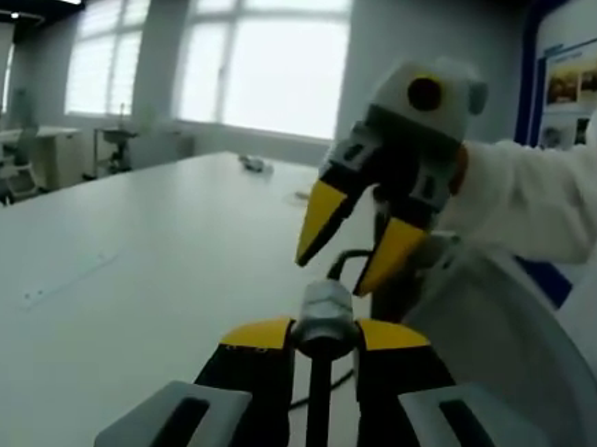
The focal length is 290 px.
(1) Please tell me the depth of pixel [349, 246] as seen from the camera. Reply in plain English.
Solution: The camera is 0.85 m from pixel [349, 246].
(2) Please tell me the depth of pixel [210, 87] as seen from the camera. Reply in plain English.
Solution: The camera is 2.51 m from pixel [210, 87].
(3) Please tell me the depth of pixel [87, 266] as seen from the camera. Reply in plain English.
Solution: The camera is 0.53 m from pixel [87, 266].
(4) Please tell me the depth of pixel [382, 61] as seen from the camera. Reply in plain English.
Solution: The camera is 2.06 m from pixel [382, 61].
